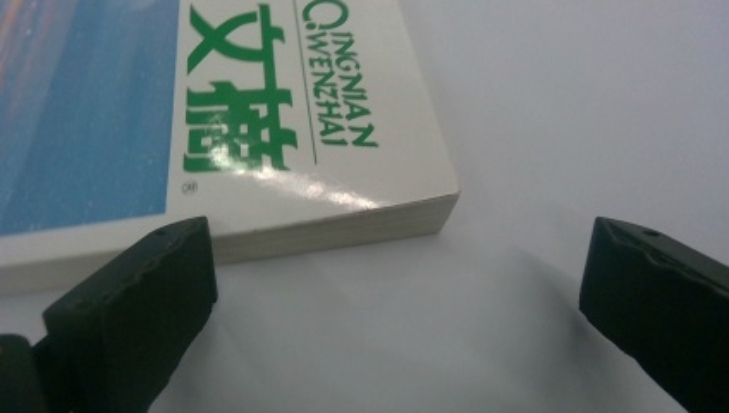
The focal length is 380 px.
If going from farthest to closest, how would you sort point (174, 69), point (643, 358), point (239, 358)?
point (174, 69), point (239, 358), point (643, 358)

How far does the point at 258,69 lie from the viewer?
0.119 metres

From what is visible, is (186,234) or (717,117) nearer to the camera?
(186,234)

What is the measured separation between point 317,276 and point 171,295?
44 millimetres

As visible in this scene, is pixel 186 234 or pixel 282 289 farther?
pixel 282 289

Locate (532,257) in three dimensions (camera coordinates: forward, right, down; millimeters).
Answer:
(106, 48, 15)

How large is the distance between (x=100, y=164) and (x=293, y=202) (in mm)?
57

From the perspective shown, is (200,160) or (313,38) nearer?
(200,160)

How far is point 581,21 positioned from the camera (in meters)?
0.153

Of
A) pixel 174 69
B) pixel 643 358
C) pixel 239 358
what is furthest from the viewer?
pixel 174 69

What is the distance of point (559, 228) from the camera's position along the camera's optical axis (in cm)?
11.1

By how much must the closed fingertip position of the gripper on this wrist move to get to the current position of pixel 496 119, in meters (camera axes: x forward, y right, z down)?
(0.016, 0.037, -0.036)

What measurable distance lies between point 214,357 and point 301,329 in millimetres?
23

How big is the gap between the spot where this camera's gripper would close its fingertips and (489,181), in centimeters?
3.4

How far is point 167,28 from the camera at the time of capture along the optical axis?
0.127m

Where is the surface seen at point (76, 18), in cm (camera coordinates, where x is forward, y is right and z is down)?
(13.1, -10.1, -6.6)

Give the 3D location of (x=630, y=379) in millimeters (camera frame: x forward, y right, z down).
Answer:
(92, 66, 43)

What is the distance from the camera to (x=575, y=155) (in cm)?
12.2

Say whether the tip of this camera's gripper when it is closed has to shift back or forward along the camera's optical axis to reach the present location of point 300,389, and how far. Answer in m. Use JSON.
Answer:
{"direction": "back", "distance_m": 0.019}

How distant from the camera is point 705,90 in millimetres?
136

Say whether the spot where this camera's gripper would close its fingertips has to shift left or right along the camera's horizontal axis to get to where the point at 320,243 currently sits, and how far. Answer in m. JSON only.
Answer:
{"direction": "left", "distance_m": 0.021}

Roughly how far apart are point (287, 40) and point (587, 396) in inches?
5.24

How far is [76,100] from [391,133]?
0.098 metres

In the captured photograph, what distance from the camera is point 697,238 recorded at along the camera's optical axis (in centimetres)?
11.0

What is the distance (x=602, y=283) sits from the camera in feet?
0.254

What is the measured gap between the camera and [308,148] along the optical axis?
10.5cm
